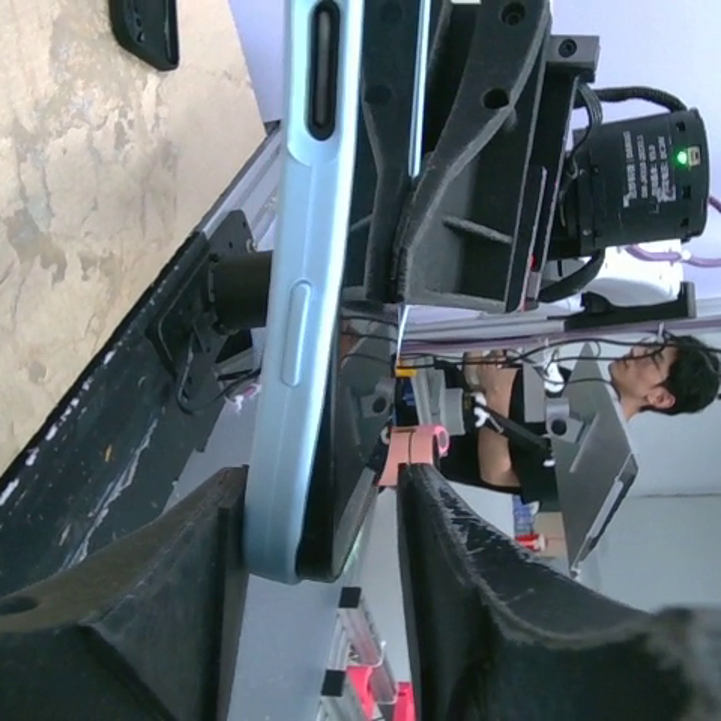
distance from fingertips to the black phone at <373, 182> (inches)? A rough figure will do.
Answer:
3 inches.
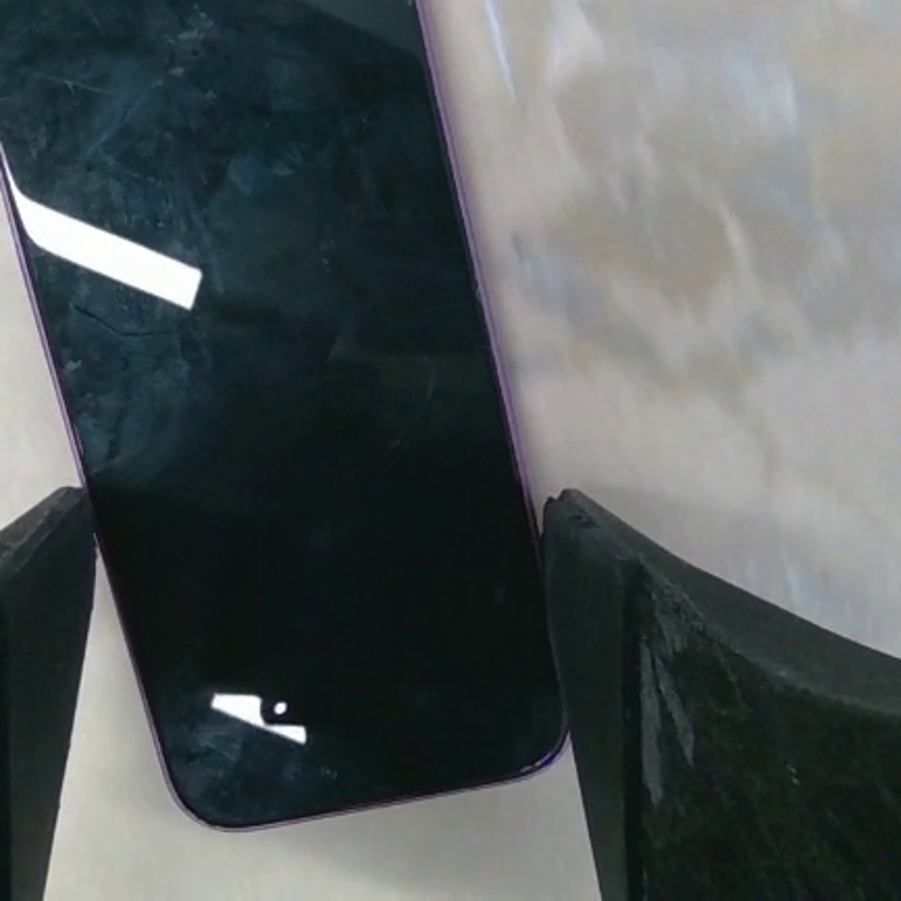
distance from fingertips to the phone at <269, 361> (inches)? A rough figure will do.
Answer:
1 inch.
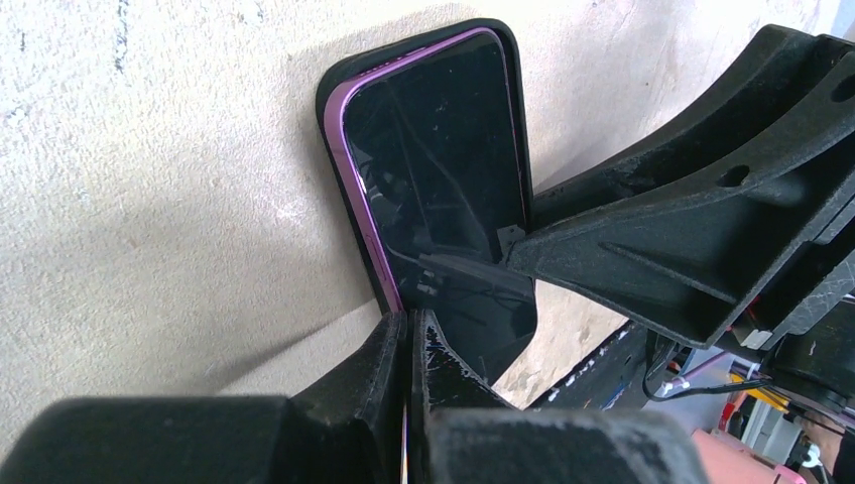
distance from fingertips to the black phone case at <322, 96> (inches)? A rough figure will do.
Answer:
3 inches.
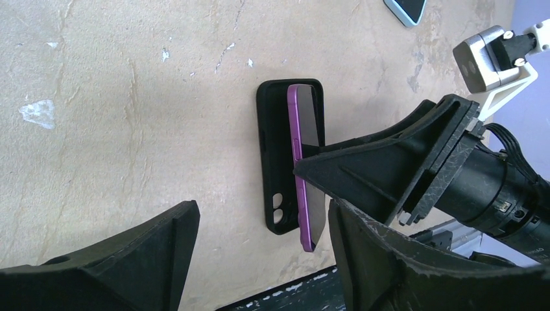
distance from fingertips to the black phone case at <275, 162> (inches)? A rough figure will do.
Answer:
5 inches.
